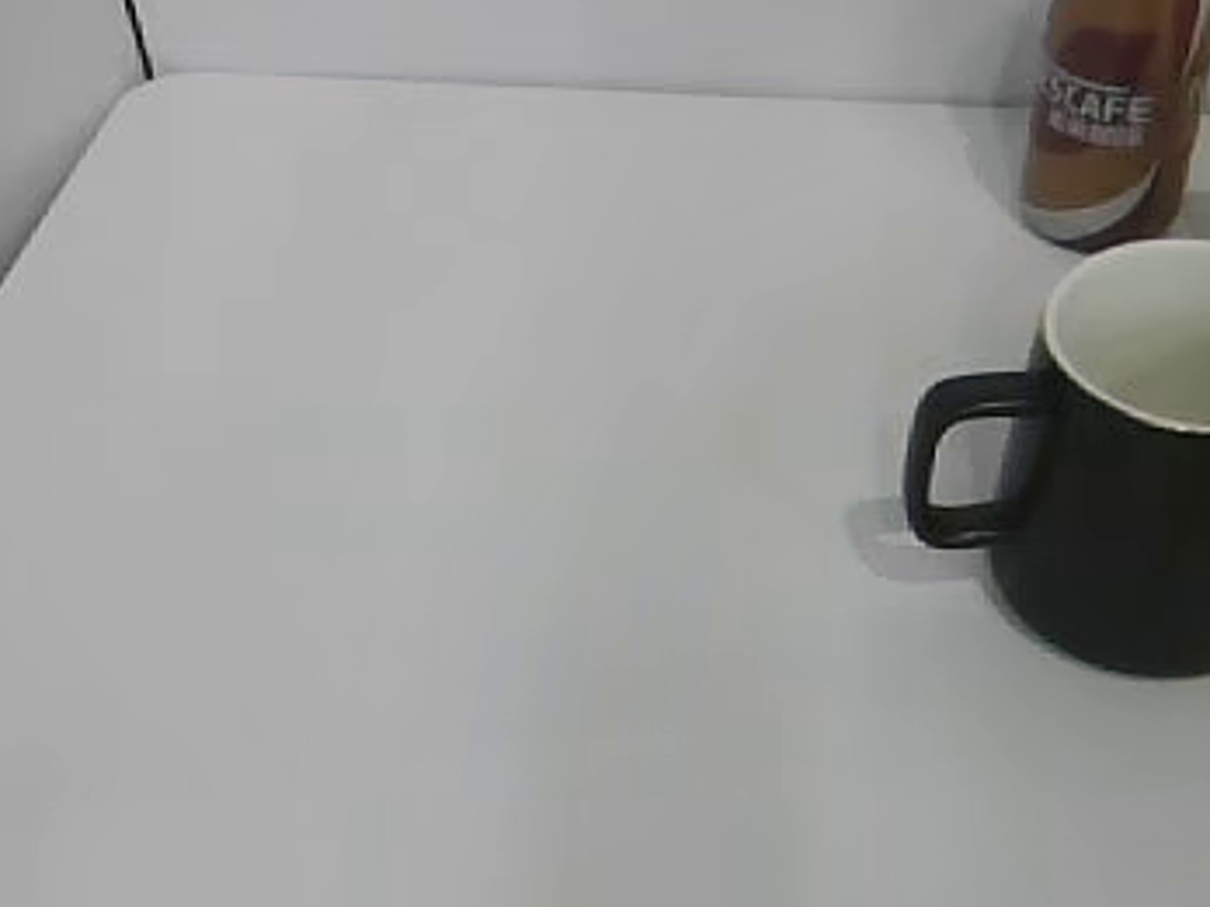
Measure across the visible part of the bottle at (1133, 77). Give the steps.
Real span ≈ 5.1 cm
Endpoints: (1047, 64), (1202, 89)
Span in the image = sqrt((1202 - 1047)^2 + (89 - 64)^2) = 157 px
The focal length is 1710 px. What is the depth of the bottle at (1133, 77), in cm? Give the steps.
Distance from the camera = focal length * real span / span in the image = 1710 * 5.1 / 157 = 55.5 cm
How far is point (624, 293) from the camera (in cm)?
59.1
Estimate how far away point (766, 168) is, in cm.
64.7
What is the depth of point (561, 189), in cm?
63.7
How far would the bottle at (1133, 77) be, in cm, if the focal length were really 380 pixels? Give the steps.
Distance from the camera = focal length * real span / span in the image = 380 * 5.1 / 157 = 12.3 cm
